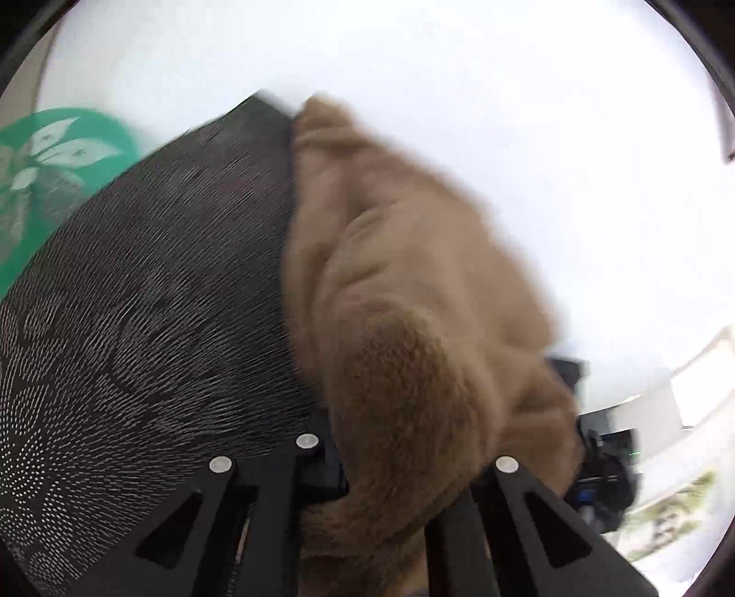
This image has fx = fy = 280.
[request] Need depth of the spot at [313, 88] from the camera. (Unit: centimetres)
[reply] Around 33.8 centimetres
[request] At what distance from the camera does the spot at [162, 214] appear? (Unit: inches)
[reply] Around 6.1 inches
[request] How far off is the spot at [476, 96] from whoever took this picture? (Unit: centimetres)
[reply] Around 34.1 centimetres
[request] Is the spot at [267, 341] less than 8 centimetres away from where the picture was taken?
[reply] No
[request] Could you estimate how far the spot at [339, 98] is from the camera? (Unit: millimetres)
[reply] Around 353 millimetres
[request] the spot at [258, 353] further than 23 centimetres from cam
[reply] No
